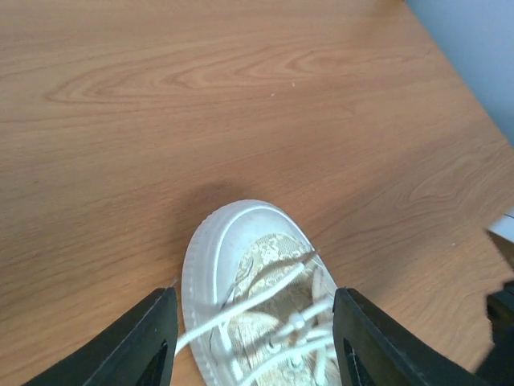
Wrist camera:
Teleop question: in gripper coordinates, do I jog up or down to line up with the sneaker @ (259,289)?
down
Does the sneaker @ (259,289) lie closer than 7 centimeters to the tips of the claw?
no
